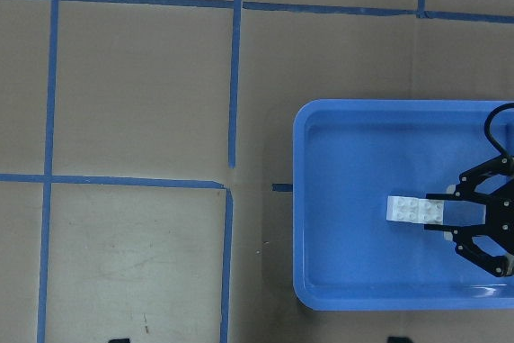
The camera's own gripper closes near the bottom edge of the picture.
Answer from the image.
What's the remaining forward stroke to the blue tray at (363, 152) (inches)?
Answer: 16.1
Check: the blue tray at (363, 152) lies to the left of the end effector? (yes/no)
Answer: No
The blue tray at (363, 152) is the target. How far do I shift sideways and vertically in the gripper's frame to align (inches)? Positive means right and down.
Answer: 6.5, -2.6
